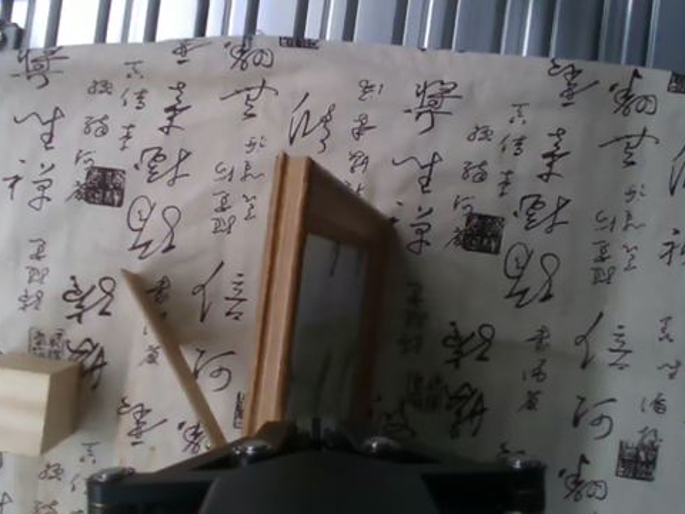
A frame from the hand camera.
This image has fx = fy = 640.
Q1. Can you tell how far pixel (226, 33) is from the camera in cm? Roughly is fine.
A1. Approximately 51 centimeters.

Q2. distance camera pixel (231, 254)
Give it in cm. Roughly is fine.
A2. Approximately 50 centimeters.

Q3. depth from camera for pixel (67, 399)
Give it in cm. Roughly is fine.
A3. Approximately 48 centimeters.

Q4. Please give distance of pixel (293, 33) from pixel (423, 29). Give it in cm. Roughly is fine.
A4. Approximately 10 centimeters.

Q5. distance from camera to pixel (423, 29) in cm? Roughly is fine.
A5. Approximately 51 centimeters.

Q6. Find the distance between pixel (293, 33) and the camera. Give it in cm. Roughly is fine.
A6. Approximately 51 centimeters.

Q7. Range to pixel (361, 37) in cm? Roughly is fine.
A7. Approximately 51 centimeters.

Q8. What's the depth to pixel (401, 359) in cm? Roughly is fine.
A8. Approximately 50 centimeters.

